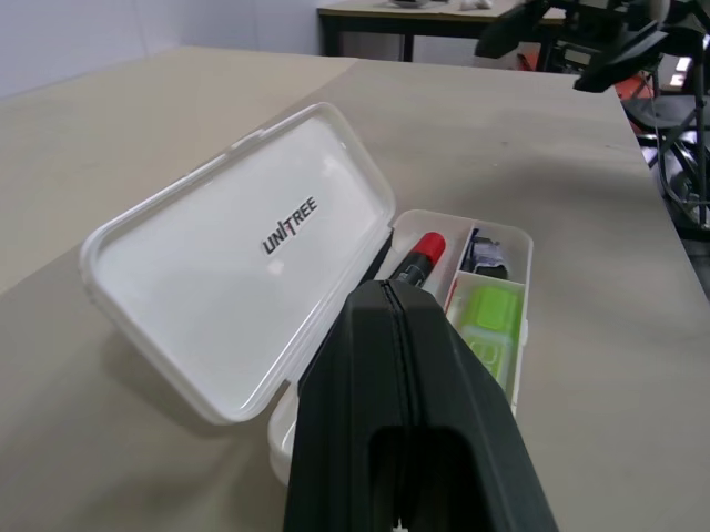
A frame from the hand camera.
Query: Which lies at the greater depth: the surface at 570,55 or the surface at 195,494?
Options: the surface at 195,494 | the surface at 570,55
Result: the surface at 570,55
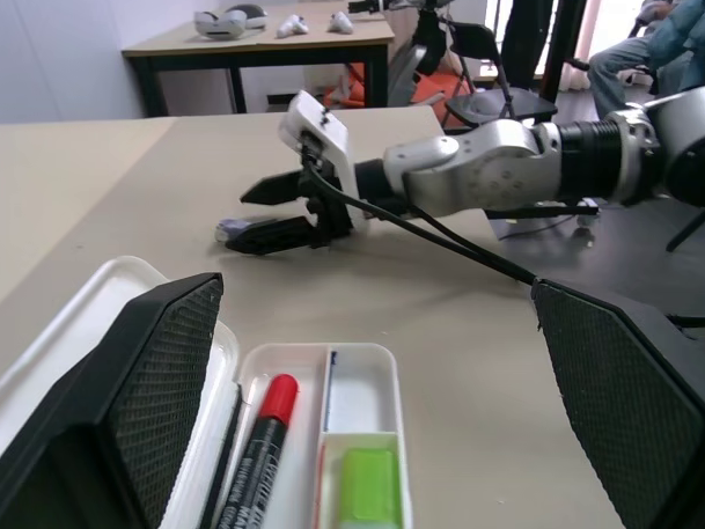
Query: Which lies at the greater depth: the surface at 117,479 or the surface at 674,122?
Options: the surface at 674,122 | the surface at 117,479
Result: the surface at 674,122
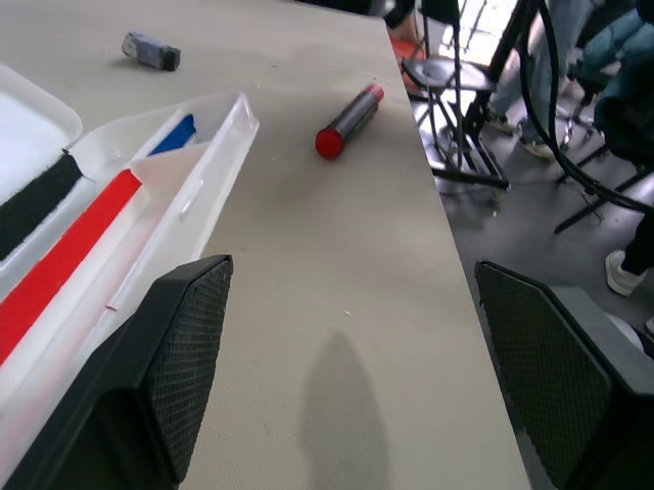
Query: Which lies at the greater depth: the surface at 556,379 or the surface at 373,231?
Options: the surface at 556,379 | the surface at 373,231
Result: the surface at 373,231
